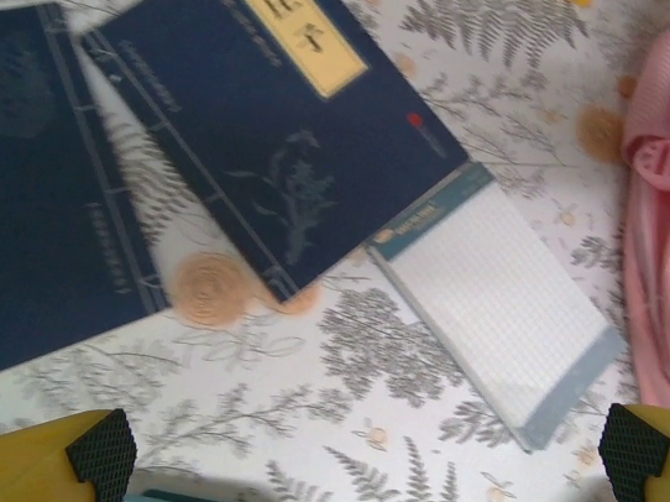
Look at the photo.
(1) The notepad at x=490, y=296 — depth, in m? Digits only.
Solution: 0.272
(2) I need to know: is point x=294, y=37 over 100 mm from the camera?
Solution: Yes
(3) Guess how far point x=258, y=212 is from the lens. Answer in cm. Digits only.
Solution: 25.8
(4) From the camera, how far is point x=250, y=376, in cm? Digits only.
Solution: 24.6
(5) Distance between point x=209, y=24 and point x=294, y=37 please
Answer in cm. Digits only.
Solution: 4.8
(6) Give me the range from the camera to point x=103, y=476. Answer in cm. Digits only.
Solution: 8.6
